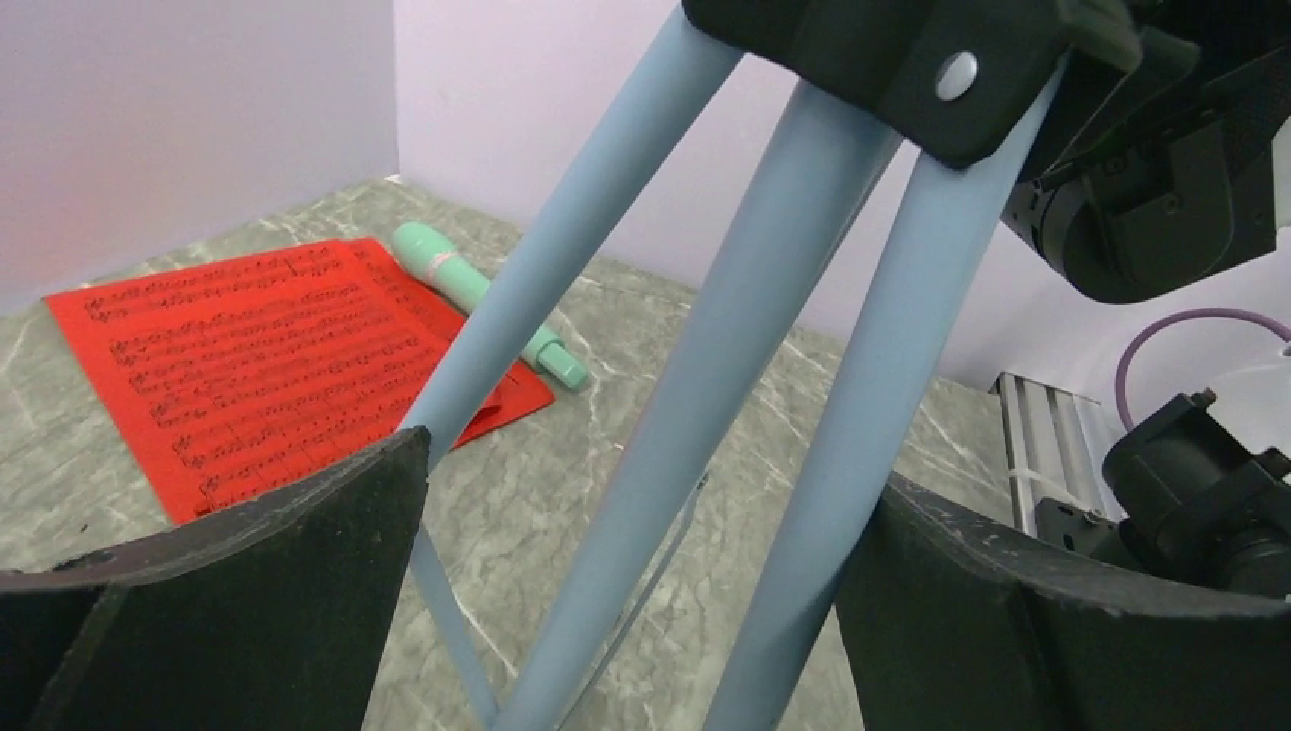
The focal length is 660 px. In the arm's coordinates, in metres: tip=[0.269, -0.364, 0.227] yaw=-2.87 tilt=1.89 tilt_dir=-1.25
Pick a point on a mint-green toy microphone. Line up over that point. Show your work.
Mint-green toy microphone: at (454, 276)
Where the gripper would land: (616, 446)
Offset right in the picture ≈ -0.131 m
Offset up in the picture ≈ 0.384 m
Picture right, in the arm's axes = (cos(yaw), sin(yaw)) = (cos(-2.87), sin(-2.87)) = (-0.963, -0.268)
Picture up, in the arm's axes = (-sin(yaw), cos(yaw)) = (0.268, -0.963)
Move = offset right × picture right + offset up × picture up = -0.131 × (-0.963, -0.268) + 0.384 × (0.268, -0.963) = (0.229, -0.335) m
New position = tip + move = (0.269, -0.364) + (0.229, -0.335) = (0.498, -0.699) m
Distance to move = √(0.229² + (-0.335)²) = 0.406 m
Lined up before the move (within 0.02 m)? 0.406 ≥ 0.02, so no
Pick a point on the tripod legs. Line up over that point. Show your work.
Tripod legs: at (716, 398)
Where the gripper would land: (616, 446)
Offset right in the picture ≈ 0.014 m
Offset up in the picture ≈ -0.021 m (as if seen from straight overhead; perspective puts the point's pixel above the landing spot)
Picture right, in the arm's axes = (cos(yaw), sin(yaw)) = (cos(-2.87), sin(-2.87)) = (-0.963, -0.268)
Picture up, in the arm's axes = (-sin(yaw), cos(yaw)) = (0.268, -0.963)
Move = offset right × picture right + offset up × picture up = 0.014 × (-0.963, -0.268) + (-0.021) × (0.268, -0.963) = (-0.019, 0.016) m
New position = tip + move = (0.269, -0.364) + (-0.019, 0.016) = (0.250, -0.348) m
Distance to move = √((-0.019)² + 0.016²) = 0.025 m
Lined up before the move (within 0.02 m)? 0.025 ≥ 0.02, so no
